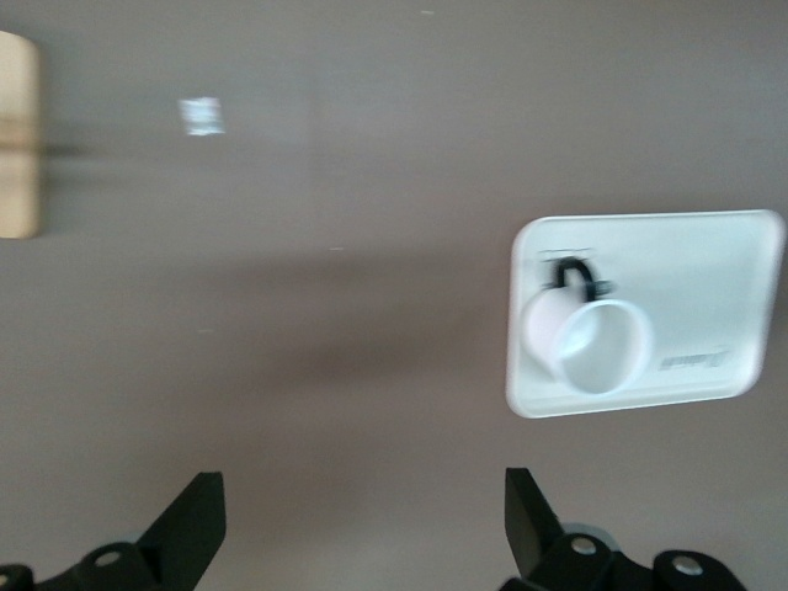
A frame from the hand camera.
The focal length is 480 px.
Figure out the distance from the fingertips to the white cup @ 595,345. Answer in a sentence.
Distance from the claw tips to the white cup @ 595,345 is estimated at 402 millimeters.

